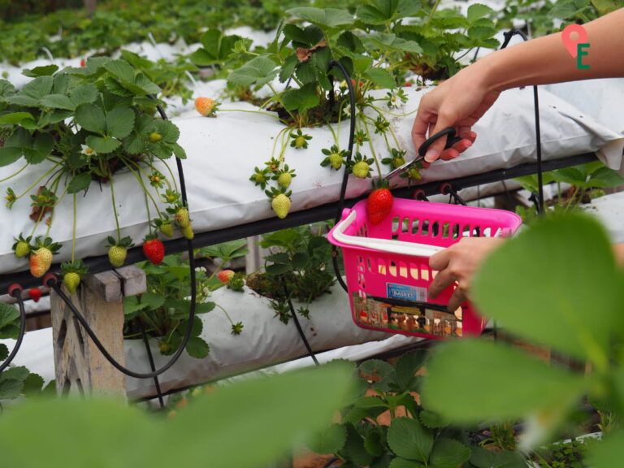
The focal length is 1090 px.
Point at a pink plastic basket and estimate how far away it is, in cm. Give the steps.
Pixel: (407, 265)
Opposite edges: (350, 297), (509, 211)
Size in the image = sqrt((509 - 350)^2 + (297 - 211)^2) = 181 px
Actual size ≈ 19.6 cm
Depth = focal length * actual size / size in the image = 1090 * 19.6 / 181 = 118.0 cm
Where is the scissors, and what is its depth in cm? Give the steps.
Pixel: (425, 148)
Opposite edges: (383, 178), (454, 131)
Size in the image = sqrt((454 - 383)^2 + (178 - 131)^2) = 85 px
Actual size ≈ 9.5 cm
Depth = focal length * actual size / size in the image = 1090 * 9.5 / 85 = 121.8 cm
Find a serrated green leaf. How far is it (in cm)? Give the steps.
Pixel: (495, 383)
Opposite edges: (425, 379), (586, 389)
Size in the image = sqrt((586 - 425)^2 + (389 - 379)^2) = 161 px
Actual size ≈ 7.8 cm
Depth = focal length * actual size / size in the image = 1090 * 7.8 / 161 = 52.8 cm
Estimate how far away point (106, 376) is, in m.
1.217
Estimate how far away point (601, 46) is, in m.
1.109
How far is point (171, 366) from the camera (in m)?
1.316
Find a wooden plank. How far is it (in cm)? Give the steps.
Pixel: (104, 325)
Opposite edges: (78, 392), (109, 271)
Size in the image = sqrt((109 - 78)^2 + (392 - 271)^2) = 125 px
Actual size ≈ 13.8 cm
Depth = focal length * actual size / size in the image = 1090 * 13.8 / 125 = 120.3 cm
